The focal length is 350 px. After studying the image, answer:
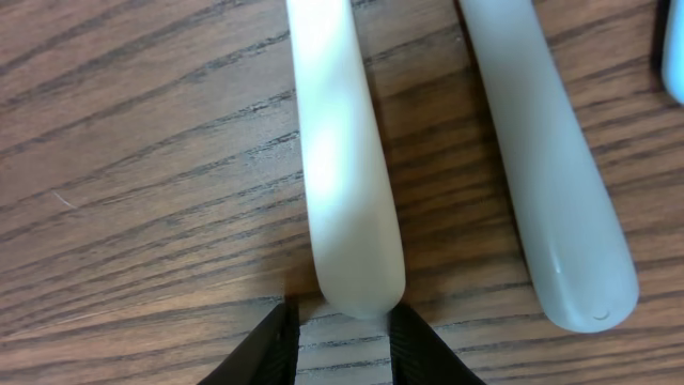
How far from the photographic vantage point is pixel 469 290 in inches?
3.66

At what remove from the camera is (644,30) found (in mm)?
73

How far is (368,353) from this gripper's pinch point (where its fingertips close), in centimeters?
1.6

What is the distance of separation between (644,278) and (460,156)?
2.33 inches

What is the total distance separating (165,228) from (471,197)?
0.081 m

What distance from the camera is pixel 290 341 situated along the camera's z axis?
89 millimetres

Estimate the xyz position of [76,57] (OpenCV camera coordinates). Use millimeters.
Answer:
(-63, -32, 82)

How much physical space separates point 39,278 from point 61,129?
0.046m

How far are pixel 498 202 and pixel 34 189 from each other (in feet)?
0.400

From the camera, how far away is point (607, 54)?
7.5 centimetres

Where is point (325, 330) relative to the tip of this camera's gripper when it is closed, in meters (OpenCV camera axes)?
(-0.004, 0.005, 0.004)

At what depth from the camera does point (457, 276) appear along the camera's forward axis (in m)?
0.092

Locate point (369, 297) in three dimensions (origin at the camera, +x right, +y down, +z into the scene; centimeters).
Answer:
(0.7, 2.5, 8.3)

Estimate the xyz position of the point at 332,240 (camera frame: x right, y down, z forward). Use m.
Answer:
(-0.001, 0.011, 0.079)

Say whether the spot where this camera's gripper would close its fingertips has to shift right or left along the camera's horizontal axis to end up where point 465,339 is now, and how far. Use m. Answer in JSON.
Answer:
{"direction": "right", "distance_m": 0.036}

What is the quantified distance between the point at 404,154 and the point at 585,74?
43 mm

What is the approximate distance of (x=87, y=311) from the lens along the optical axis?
0.103m

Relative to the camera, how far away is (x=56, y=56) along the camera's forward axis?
0.082 meters

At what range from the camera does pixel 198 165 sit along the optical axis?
0.088 metres

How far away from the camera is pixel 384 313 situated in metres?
0.088

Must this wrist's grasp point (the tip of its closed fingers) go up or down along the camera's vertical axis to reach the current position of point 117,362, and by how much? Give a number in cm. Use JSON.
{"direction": "down", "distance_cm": 1.8}

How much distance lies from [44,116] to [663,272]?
0.532 ft

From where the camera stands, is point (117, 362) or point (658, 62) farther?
point (117, 362)
